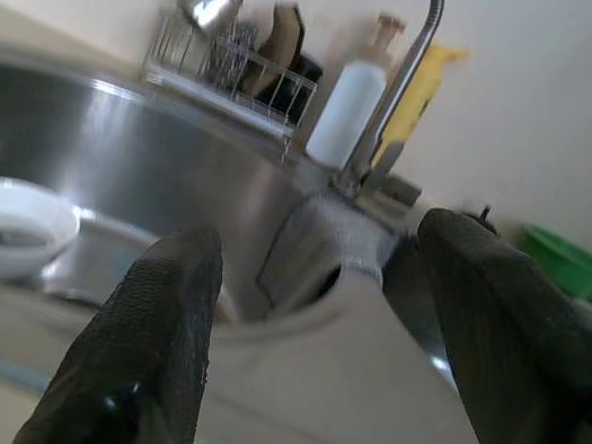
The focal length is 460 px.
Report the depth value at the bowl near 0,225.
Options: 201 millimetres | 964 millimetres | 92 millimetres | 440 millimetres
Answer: 440 millimetres
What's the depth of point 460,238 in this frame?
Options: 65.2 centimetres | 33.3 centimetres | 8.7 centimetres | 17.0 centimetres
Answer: 8.7 centimetres
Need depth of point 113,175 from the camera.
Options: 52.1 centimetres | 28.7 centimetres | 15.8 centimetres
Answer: 52.1 centimetres
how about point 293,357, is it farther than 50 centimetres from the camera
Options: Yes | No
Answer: No
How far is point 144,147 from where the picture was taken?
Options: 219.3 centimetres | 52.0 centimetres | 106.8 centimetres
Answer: 52.0 centimetres
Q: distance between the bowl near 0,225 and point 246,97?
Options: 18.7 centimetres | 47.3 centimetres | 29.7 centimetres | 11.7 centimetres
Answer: 29.7 centimetres
